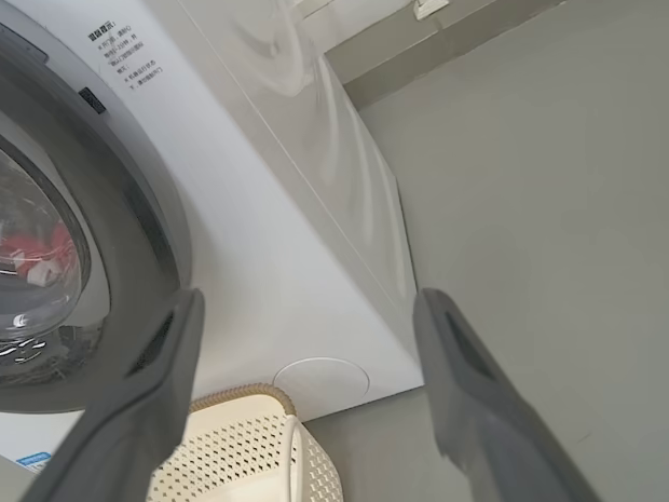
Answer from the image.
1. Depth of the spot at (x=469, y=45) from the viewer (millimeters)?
Approximately 1194 mm
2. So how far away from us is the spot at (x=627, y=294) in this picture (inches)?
Approximately 23.9 in
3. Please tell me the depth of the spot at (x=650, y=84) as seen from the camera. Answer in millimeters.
Approximately 823 mm
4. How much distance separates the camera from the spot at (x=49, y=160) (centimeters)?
Approximately 36.7 cm
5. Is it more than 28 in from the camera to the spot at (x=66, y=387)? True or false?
False
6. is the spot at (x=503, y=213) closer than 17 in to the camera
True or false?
False
